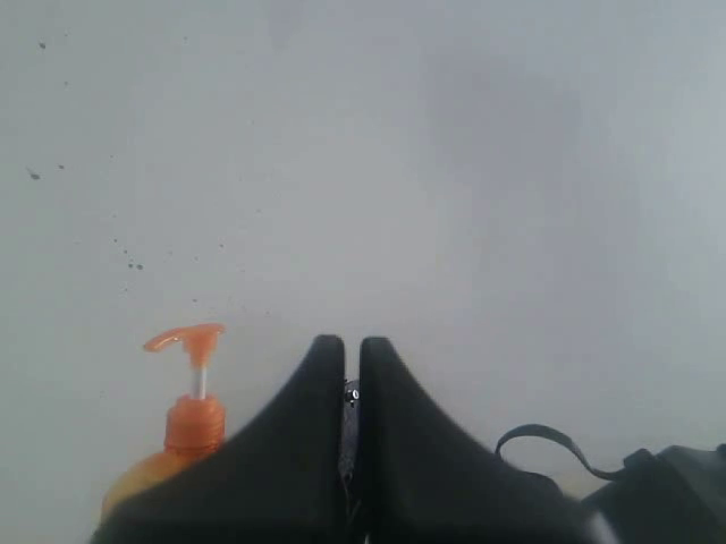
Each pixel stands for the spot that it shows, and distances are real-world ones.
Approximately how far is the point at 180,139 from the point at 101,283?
0.183 metres

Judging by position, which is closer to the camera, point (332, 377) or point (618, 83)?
point (332, 377)

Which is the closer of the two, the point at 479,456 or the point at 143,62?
the point at 479,456

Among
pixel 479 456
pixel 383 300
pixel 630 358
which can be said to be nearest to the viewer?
pixel 479 456

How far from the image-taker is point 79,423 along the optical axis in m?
0.611

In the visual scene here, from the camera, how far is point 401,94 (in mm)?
717

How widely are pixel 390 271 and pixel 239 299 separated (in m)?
0.200

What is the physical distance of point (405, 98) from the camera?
720mm

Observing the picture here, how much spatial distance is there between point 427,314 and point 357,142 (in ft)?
0.831

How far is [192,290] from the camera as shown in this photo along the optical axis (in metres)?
0.662

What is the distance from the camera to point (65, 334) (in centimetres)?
60.4

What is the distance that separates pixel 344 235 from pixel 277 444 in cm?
64.5

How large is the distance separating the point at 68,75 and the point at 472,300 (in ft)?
1.881

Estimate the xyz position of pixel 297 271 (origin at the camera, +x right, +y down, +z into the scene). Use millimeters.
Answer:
(-78, 31, 699)

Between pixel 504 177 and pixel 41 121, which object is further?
pixel 504 177

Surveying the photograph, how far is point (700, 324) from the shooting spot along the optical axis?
983 millimetres

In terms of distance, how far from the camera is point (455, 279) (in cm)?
78.3

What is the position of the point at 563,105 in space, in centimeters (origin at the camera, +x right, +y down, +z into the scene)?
(28.3, -19.7, 78.4)

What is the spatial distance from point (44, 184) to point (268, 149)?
24.3 centimetres

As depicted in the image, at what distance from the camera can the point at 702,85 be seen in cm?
83.0

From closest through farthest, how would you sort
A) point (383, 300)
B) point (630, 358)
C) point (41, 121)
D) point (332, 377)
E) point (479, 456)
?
point (479, 456)
point (332, 377)
point (41, 121)
point (383, 300)
point (630, 358)

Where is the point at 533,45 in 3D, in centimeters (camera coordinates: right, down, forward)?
(23.1, -26.7, 74.7)

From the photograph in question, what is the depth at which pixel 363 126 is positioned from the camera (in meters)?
0.710
